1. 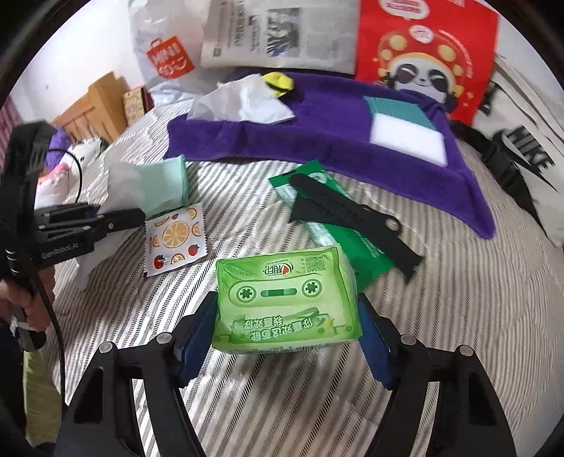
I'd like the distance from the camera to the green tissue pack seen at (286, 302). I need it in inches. It's roughly 4.0 inches from the lens.
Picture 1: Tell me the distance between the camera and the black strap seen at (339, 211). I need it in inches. Around 6.6 inches.
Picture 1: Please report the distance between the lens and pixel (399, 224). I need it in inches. Around 6.5 inches.
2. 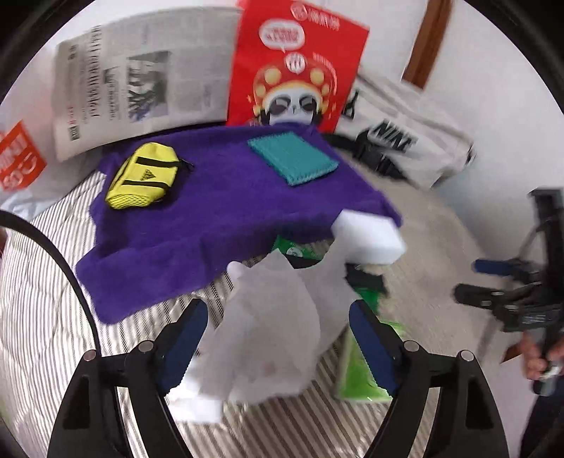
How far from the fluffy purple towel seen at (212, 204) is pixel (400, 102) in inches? About 16.6 inches, straight-line.
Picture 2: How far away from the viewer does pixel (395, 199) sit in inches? Looks like 13.7 inches.
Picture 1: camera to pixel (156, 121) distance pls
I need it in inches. Maybe 12.8 inches.
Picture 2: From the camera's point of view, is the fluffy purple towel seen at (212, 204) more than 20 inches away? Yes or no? No
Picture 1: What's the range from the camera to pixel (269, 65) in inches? Around 11.6 inches.
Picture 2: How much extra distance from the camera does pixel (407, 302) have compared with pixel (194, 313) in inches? Around 5.0 inches deeper.
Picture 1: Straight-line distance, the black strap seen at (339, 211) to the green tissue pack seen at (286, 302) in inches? 3.7 inches
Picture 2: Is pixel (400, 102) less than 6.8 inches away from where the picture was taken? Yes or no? No
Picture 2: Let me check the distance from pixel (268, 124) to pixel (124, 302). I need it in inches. Estimated: 13.3 inches.
